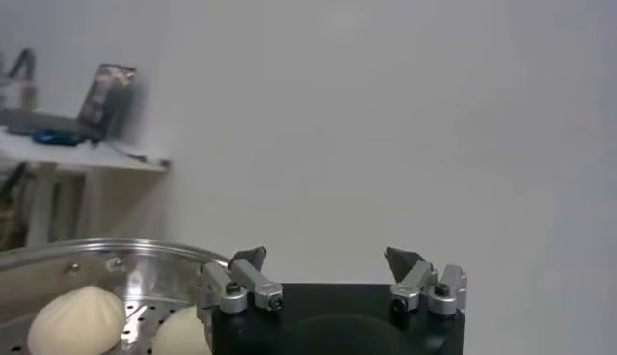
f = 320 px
Operator: Looking at this photo, would you say the point at (x=134, y=295) is nearer to the camera than the point at (x=401, y=153)?
Robot: Yes.
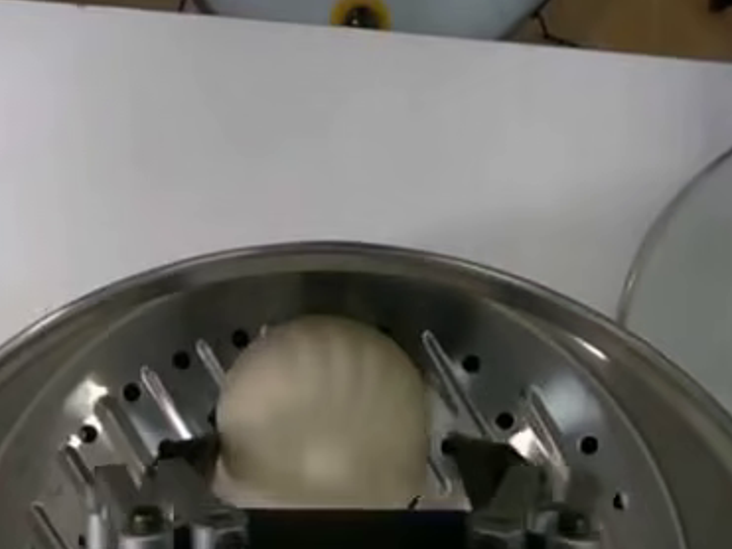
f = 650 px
Operator: Looking at this photo, would you say the point at (x=713, y=307) is nearer to the camera than the point at (x=622, y=382)?
Robot: No.
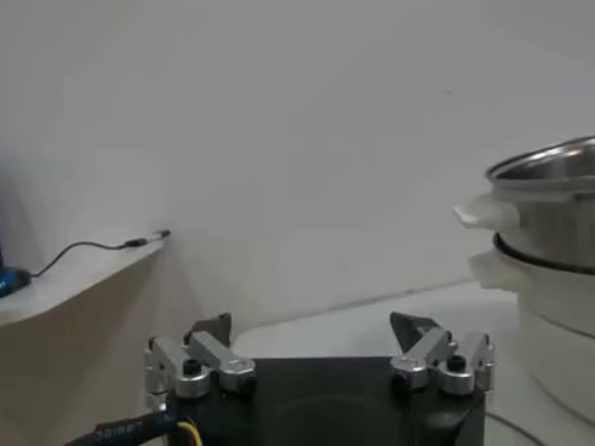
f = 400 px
Operator: Looking at this photo, would you say the point at (x=514, y=160) is nearer to the camera than the point at (x=146, y=56)?
Robot: Yes.
